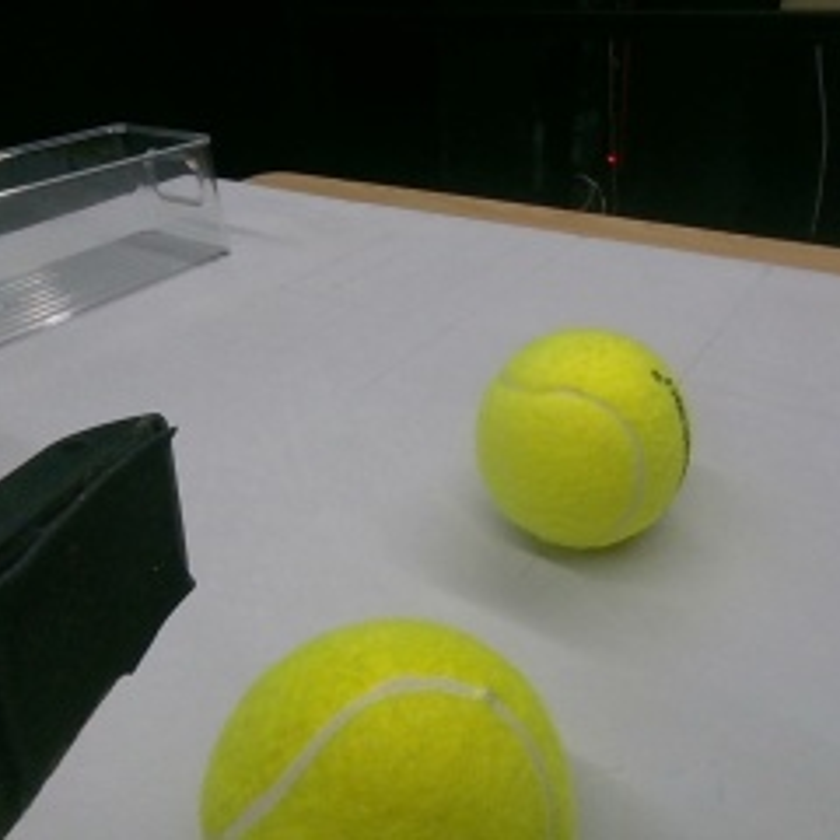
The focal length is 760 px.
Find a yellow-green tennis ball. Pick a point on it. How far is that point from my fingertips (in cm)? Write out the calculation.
Where the fingertips would meet: at (548, 464), depth ≈ 11.2 cm
Yellow-green tennis ball: at (390, 743), depth ≈ 11.3 cm
Ahead = object depth - fingertip depth = 11.3 - 11.2 = 0.1 cm
Right of the fingertips ≈ -2.4 cm
Down from the fingertips ≈ 4.2 cm
Straight-line distance = sqrt(ahead^2 + right^2 + down^2) = sqrt(0.1^2 + (-2.4)^2 + 4.2^2) = 4.8 cm
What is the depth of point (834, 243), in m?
1.53
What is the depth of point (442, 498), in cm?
26.7
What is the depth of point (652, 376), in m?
0.21
